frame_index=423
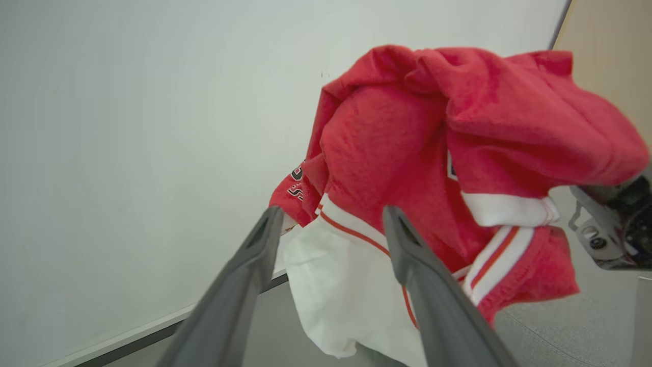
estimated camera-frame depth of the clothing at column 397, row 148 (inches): 5
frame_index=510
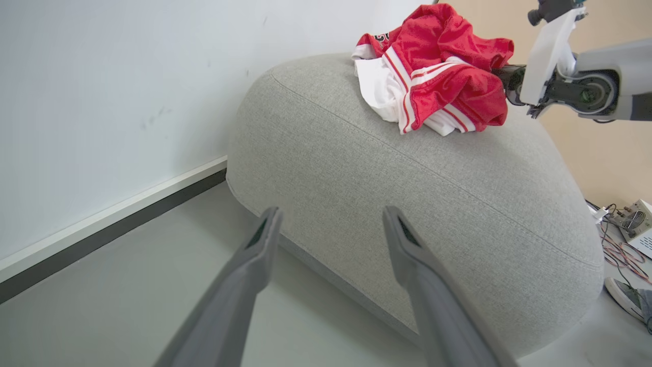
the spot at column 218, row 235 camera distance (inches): 19
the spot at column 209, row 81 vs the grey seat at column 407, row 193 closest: grey seat at column 407, row 193
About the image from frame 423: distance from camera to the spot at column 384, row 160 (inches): 5
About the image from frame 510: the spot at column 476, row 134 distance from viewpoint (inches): 13
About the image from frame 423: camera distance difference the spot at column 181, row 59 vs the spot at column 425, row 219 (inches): 9
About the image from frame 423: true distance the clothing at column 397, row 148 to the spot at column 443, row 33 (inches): 31
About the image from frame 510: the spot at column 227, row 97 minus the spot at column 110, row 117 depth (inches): 7
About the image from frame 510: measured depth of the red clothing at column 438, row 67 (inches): 11
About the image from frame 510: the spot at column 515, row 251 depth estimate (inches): 11
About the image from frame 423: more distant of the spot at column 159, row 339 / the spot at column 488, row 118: spot at column 159, row 339
